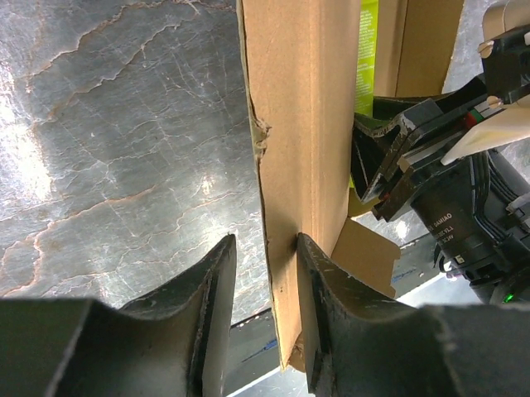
1. Hey, is the box near <299, 45> within 200mm of your fingertips right now?
Yes
